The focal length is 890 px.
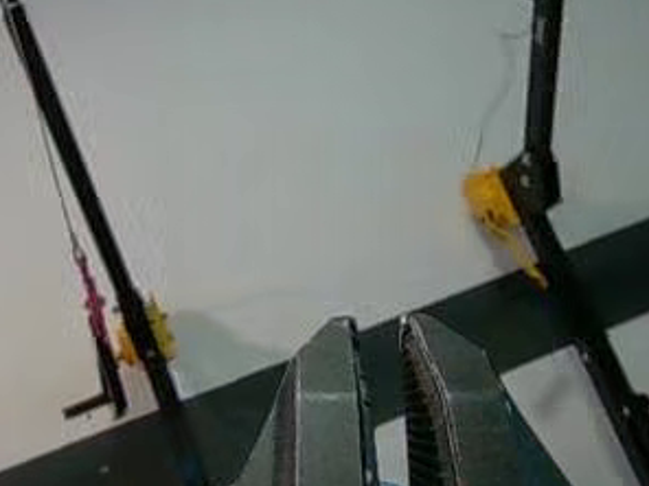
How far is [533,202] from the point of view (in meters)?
2.020

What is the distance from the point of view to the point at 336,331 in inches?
4.07

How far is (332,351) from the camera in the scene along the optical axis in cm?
9.8

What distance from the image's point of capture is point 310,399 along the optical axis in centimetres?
8.8
